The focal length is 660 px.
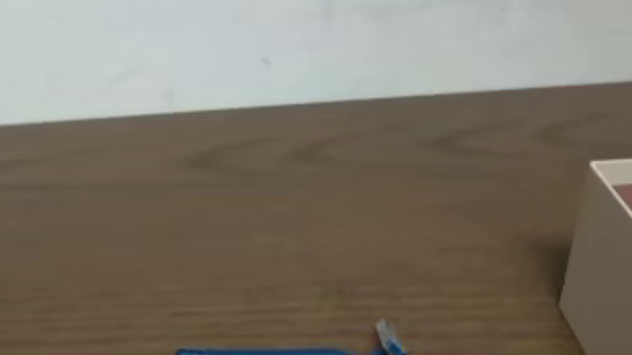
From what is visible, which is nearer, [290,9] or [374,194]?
[374,194]

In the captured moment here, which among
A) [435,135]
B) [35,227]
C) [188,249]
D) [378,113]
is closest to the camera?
[188,249]

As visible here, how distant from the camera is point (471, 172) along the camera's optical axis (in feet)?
1.650

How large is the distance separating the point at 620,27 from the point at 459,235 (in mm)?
318

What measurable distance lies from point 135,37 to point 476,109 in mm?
307

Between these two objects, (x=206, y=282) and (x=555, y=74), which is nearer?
(x=206, y=282)

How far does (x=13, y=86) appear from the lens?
0.578 m

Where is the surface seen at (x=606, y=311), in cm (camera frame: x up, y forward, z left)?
(-6.3, 31.2, -13.7)

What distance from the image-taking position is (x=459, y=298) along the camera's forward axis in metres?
0.378

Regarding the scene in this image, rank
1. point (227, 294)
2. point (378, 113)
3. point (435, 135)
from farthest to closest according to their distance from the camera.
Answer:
1. point (378, 113)
2. point (435, 135)
3. point (227, 294)

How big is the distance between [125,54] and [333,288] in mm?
310

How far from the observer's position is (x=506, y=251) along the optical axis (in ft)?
1.365

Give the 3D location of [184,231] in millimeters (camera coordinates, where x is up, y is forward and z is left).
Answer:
(-36, 443, 88)

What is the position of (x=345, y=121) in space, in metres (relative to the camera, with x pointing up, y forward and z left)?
(0.049, 0.588, -0.026)

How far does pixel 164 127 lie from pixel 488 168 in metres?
0.278

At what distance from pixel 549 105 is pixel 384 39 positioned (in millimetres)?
163

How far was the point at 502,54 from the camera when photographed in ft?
2.026

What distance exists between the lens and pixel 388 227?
0.442m

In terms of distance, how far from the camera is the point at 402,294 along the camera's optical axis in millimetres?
381

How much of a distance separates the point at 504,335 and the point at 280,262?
0.140 meters

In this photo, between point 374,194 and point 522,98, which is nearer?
point 374,194

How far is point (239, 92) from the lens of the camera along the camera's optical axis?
606 mm

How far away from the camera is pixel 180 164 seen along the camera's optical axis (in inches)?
20.72
